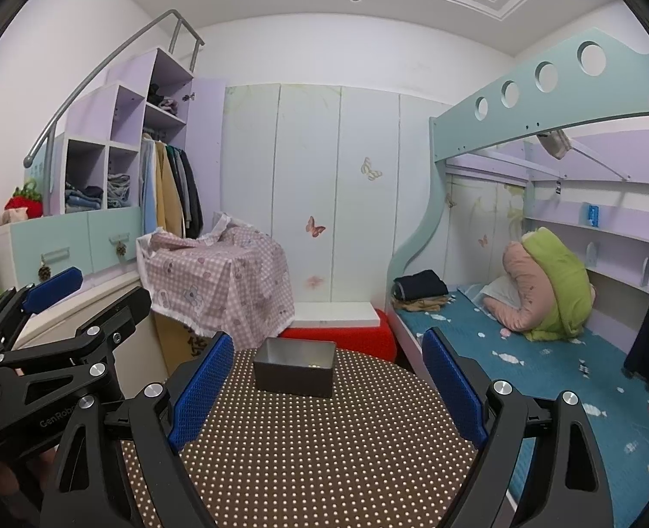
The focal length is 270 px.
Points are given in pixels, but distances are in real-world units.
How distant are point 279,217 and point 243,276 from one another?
0.718m

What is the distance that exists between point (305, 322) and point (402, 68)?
73.32 inches

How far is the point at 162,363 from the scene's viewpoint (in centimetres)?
108.0

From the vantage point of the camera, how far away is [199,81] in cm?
135.0

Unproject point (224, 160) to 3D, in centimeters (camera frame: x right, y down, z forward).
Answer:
(-66.2, -68.0, 158.1)

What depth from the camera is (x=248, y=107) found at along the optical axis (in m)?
1.510

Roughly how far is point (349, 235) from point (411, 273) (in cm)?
50.5

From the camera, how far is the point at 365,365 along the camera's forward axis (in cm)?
54.9

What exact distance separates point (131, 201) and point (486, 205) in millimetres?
2244

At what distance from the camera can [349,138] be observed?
159.0 cm

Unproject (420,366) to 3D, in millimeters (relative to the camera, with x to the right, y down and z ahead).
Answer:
(450, 482, 1135)

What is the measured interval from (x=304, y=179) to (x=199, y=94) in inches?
37.88

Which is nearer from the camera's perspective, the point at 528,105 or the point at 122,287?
the point at 528,105

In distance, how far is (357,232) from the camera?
1.726m

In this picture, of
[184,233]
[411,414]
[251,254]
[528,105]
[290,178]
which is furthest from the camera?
[290,178]

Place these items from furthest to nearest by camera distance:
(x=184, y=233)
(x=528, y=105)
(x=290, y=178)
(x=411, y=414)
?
(x=290, y=178) → (x=184, y=233) → (x=528, y=105) → (x=411, y=414)

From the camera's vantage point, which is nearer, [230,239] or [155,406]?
[155,406]

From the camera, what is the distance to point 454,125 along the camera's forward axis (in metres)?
1.243

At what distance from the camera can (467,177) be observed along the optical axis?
1635 millimetres

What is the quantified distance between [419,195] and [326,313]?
38.93 inches

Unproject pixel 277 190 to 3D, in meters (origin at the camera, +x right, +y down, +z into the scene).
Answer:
(-0.298, -0.469, 1.649)

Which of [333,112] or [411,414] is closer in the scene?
[411,414]

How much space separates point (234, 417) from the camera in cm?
37.8
